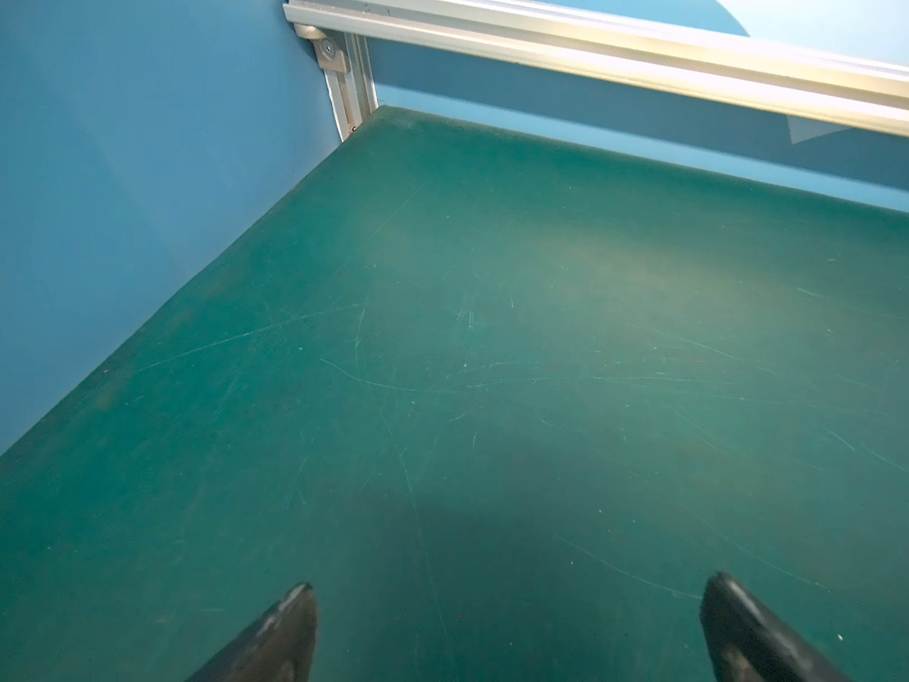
Prompt: How far is it from the fingertips to the metal frame rail @ (x=678, y=64)? Round it.
Response: 33 cm

